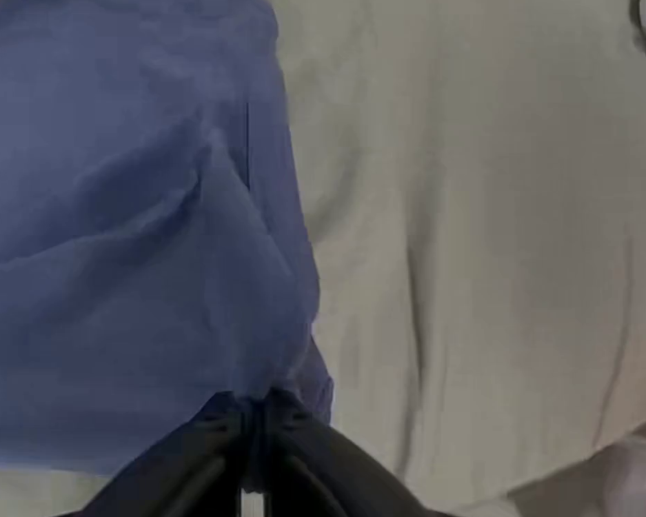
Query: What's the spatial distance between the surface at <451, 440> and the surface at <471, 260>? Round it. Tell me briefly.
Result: Looks like 8 cm.
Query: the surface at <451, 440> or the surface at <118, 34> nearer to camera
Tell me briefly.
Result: Closer: the surface at <451, 440>
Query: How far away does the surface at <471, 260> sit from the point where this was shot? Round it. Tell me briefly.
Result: About 18 cm.
